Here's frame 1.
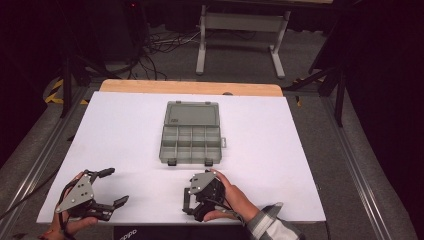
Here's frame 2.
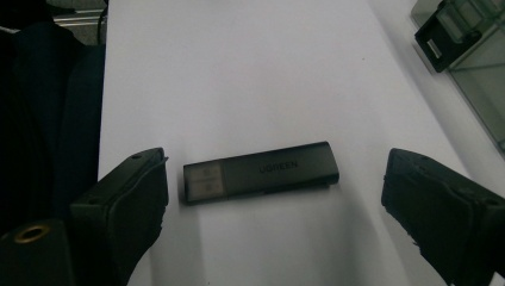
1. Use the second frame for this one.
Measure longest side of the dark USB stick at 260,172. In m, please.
0.062 metres.
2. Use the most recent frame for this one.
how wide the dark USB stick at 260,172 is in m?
0.016 metres.
